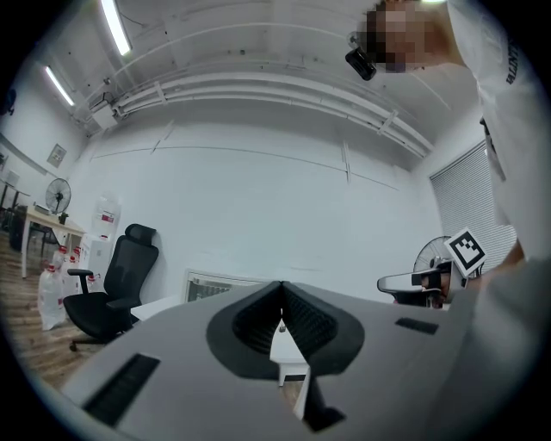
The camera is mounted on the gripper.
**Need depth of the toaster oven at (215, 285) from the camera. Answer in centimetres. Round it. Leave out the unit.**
44

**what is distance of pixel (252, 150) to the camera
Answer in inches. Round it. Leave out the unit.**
51

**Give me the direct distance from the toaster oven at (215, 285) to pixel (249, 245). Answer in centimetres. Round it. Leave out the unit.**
57

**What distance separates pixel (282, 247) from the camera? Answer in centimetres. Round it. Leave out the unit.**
103

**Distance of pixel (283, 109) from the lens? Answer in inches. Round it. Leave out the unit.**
63

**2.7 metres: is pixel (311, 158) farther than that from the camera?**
nope

